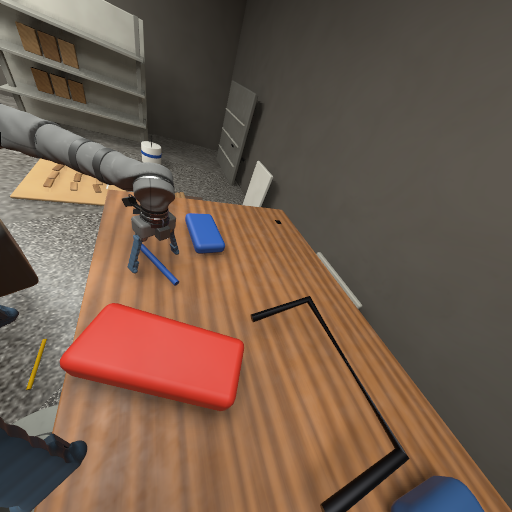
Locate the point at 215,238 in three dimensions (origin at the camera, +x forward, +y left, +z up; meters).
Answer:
(0.732, 0.163, 0.070)

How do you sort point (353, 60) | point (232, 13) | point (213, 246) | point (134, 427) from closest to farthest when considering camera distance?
point (134, 427)
point (213, 246)
point (353, 60)
point (232, 13)

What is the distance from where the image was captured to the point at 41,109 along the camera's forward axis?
8.294ft

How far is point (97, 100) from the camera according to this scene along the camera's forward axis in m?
2.651

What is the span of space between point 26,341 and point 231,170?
9.943 ft

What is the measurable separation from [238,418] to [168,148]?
415.9cm

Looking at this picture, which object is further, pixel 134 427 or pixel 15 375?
pixel 15 375

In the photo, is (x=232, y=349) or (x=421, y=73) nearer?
(x=232, y=349)

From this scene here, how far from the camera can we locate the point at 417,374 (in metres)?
1.137

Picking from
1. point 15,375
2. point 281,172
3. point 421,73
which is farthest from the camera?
point 281,172

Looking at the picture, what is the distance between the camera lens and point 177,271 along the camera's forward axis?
2.043 ft

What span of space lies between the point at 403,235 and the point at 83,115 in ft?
14.137

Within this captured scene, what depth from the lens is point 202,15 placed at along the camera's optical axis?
9.246ft

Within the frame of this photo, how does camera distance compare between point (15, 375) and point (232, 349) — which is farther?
point (15, 375)

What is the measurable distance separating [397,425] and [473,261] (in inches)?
36.52

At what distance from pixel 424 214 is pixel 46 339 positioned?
2282 mm

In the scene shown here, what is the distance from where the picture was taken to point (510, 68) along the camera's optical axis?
0.813 metres

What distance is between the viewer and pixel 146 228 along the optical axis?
0.452m

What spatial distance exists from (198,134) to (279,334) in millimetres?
4603

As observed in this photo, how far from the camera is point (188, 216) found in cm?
77.5

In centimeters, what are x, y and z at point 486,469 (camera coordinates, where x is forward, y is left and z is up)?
(90.8, -114.9, -106.5)

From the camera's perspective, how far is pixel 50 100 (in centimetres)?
225.1

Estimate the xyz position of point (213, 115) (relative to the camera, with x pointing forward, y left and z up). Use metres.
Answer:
(3.784, 0.883, 2.919)
